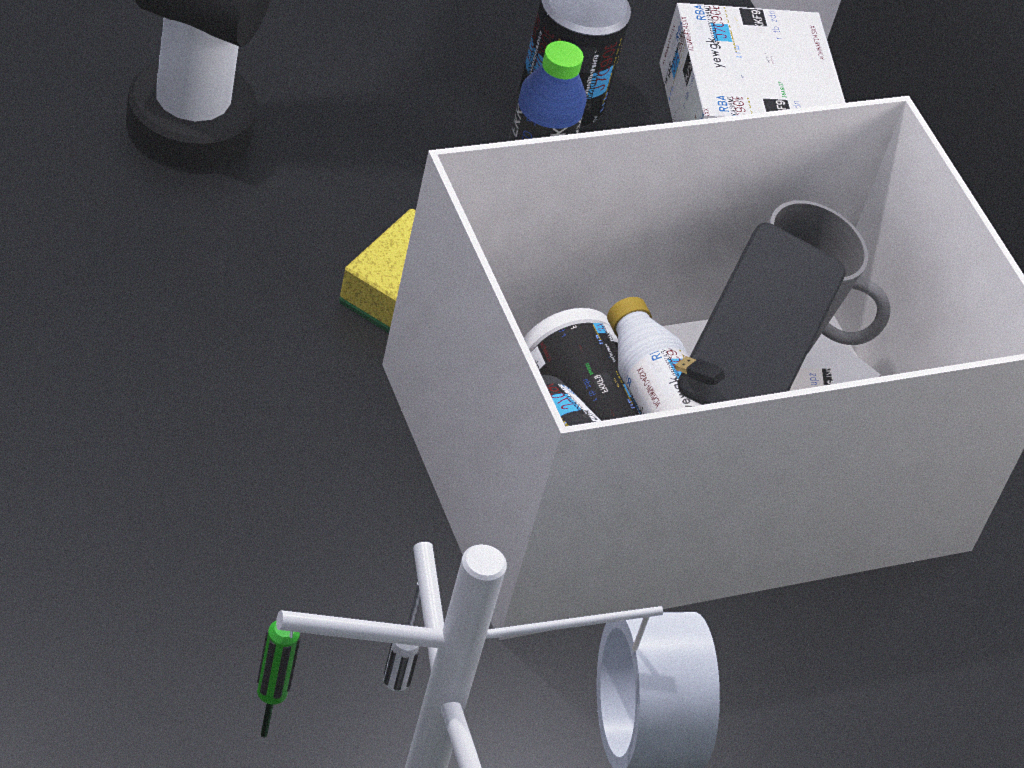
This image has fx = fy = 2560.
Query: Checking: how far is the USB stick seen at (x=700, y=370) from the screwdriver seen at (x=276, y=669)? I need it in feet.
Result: Roughly 1.5 ft in a straight line.
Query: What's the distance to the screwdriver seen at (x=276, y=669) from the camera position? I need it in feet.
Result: Looks like 4.7 ft.
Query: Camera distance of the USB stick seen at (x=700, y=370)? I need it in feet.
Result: Around 5.7 ft.
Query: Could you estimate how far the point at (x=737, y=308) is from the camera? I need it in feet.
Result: 5.9 ft from the camera.
